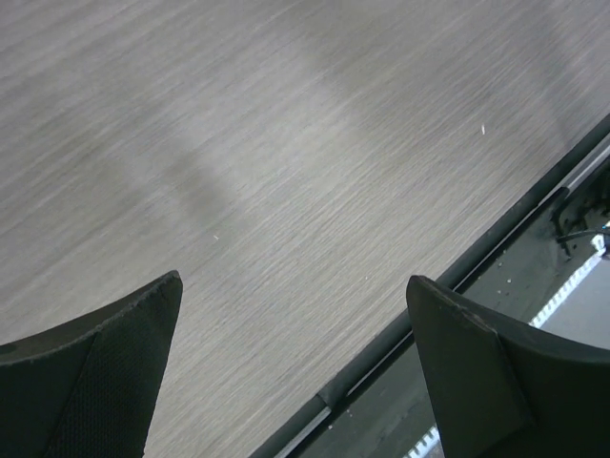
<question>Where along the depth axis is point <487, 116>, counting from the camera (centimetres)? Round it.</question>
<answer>38 cm.</answer>
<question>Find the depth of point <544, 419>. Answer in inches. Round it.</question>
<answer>3 in.</answer>
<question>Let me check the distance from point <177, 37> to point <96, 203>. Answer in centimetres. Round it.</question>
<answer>12 cm.</answer>
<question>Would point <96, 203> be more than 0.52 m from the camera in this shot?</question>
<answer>No.</answer>
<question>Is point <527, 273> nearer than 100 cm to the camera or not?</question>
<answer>Yes.</answer>
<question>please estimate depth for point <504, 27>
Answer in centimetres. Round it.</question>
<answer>37 cm.</answer>
